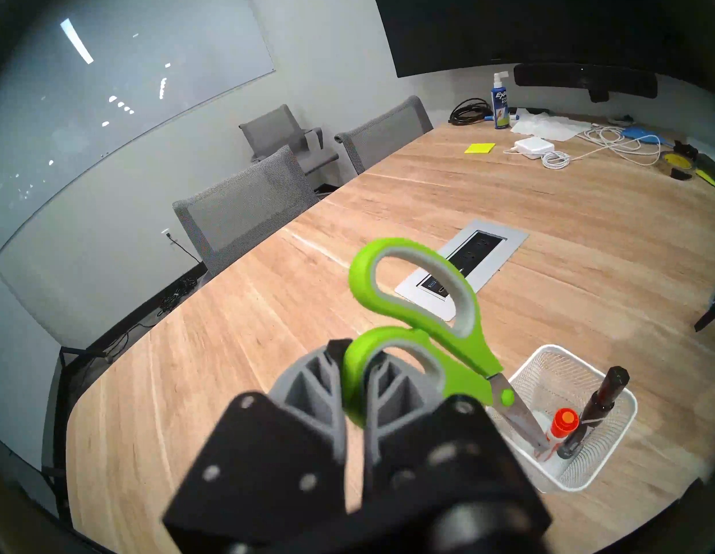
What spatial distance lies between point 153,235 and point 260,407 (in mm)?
2542

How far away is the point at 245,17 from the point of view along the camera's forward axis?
5.808ft

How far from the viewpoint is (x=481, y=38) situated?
82.2 cm

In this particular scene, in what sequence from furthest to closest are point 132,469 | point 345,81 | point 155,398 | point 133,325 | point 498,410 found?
point 133,325 → point 345,81 → point 155,398 → point 132,469 → point 498,410

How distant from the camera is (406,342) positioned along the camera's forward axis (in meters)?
0.106

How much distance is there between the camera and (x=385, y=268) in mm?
551

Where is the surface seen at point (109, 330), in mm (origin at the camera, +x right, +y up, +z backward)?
(-2060, -447, -2015)

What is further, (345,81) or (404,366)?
(345,81)

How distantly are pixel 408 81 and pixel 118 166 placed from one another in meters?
2.019

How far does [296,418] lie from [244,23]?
2777mm

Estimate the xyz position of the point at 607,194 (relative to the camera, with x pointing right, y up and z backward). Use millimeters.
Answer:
(524, 170, -501)

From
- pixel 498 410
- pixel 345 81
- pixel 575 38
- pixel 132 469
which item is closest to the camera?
pixel 498 410

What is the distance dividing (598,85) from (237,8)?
2465mm

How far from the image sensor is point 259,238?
39.09 inches

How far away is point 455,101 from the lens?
3.954ft

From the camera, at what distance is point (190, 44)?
5.425 feet

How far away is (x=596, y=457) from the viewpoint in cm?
17.2

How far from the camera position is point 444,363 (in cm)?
11.6

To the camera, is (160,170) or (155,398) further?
(160,170)

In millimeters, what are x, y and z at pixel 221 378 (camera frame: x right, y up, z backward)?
(-238, -180, -470)

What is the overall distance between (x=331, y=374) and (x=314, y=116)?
2.441 meters

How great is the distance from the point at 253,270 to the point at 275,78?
2189 mm

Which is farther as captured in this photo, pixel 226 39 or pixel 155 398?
pixel 226 39
